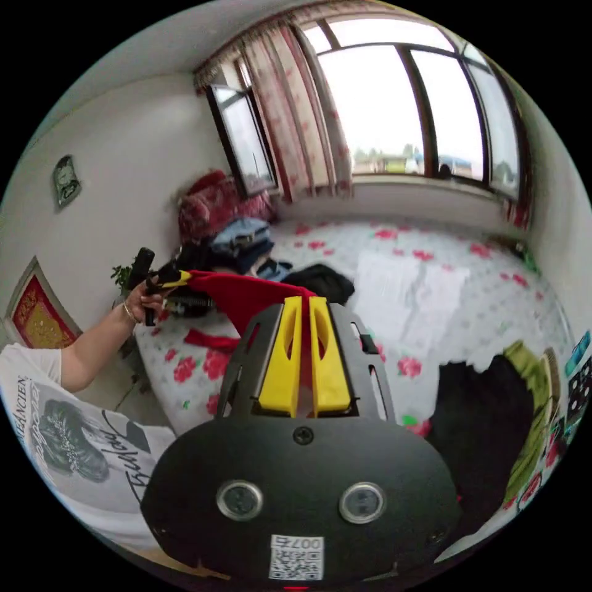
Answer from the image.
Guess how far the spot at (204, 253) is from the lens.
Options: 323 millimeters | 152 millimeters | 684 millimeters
684 millimeters
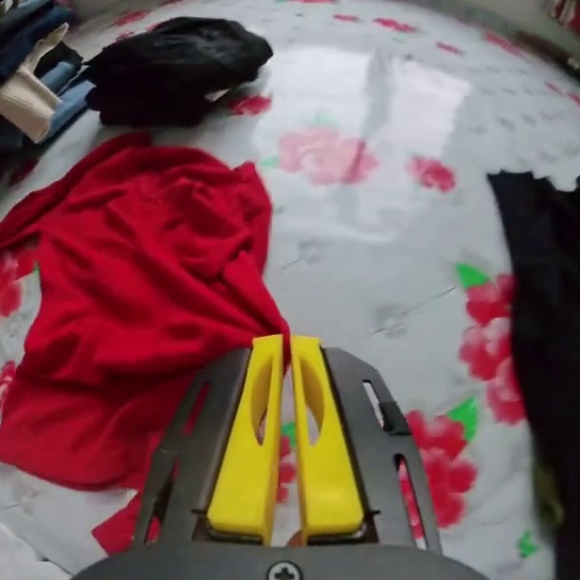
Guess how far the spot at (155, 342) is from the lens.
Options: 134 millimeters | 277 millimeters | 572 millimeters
277 millimeters
